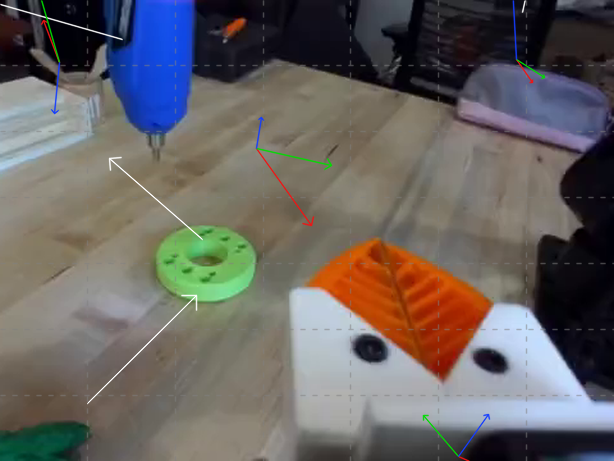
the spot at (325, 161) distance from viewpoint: 0.651 meters.
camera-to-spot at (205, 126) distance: 0.689 meters.
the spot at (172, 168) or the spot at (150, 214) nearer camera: The spot at (150, 214).
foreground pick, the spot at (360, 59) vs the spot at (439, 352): The spot at (439, 352).
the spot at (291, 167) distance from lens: 0.625 meters.
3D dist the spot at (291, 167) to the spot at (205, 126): 0.162 meters.
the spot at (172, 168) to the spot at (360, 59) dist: 1.779 meters.
